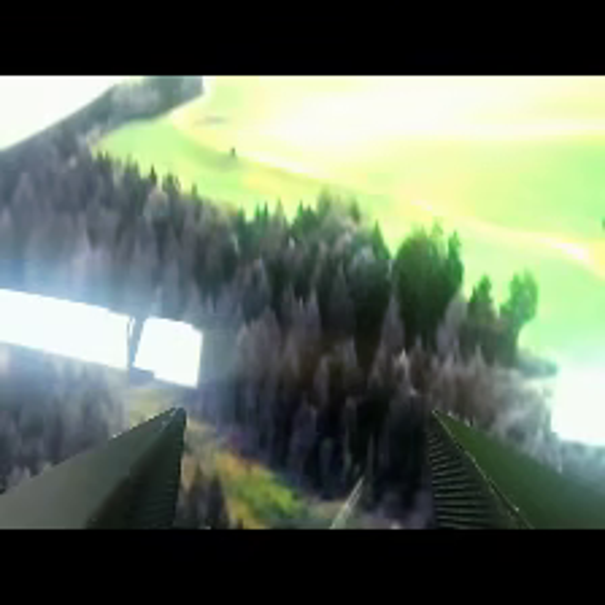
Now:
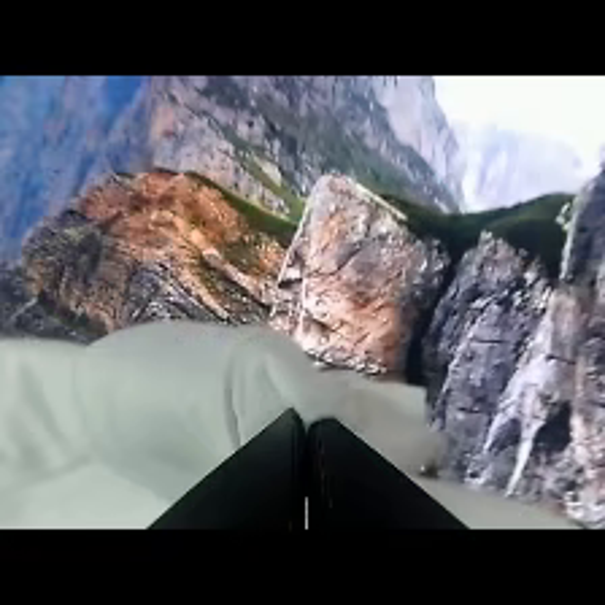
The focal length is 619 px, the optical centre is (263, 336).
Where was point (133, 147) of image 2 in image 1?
out of view
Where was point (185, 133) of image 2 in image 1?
out of view
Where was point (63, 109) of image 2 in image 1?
out of view
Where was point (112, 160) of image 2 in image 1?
out of view
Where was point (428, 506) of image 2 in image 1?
on the gripper
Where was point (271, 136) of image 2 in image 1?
out of view
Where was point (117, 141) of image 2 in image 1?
out of view
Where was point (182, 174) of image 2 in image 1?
out of view
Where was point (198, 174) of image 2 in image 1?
out of view
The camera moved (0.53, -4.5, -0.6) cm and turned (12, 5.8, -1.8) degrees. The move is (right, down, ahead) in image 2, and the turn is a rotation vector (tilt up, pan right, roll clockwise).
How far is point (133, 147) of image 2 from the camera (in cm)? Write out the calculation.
In image 1: out of view, so can't triangulate
Depth ≈ 43.1 cm
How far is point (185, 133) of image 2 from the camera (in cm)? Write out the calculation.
In image 1: out of view, so can't triangulate
Depth ≈ 42.9 cm
